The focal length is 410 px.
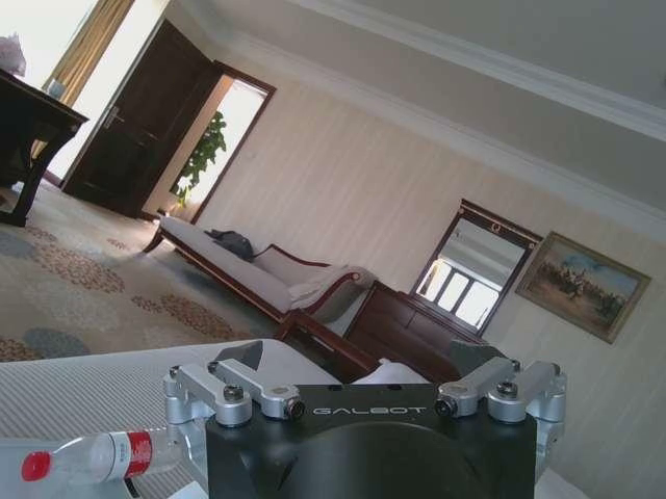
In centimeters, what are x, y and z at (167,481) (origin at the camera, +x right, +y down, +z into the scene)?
(-26.4, 35.7, 64.0)

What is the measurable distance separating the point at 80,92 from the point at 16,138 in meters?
1.879

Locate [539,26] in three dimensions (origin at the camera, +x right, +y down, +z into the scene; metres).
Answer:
(1.152, -1.289, 2.292)

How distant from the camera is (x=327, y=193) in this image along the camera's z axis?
403.9cm

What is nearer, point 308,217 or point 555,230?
point 555,230

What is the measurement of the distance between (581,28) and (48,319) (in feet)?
9.787

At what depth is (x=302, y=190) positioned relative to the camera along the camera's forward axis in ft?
13.493

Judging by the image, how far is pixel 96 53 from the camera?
13.301 ft

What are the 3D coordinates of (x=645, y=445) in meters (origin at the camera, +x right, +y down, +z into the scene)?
(2.317, 1.422, 3.041)

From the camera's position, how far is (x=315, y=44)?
372.2 centimetres

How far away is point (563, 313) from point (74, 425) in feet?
11.543

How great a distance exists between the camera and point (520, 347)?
3.374 m

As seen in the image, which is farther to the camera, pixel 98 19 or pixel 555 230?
pixel 98 19

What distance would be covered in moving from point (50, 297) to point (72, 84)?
10.104 ft

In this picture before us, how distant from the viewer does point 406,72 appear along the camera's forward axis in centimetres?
330.7

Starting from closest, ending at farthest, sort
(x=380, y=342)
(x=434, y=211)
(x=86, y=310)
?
(x=86, y=310) < (x=380, y=342) < (x=434, y=211)

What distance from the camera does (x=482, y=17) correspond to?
2.449 meters

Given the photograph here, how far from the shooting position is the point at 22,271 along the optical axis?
2.031m

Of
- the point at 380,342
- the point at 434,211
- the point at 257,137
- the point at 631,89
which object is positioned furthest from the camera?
the point at 257,137

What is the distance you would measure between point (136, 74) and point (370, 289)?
3.111 metres

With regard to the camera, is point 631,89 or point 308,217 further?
point 308,217

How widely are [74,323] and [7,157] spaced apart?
146.9cm

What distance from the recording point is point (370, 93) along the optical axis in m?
4.003
